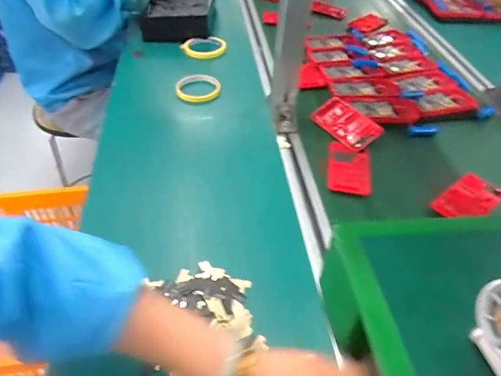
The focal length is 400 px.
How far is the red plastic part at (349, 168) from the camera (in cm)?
63.5
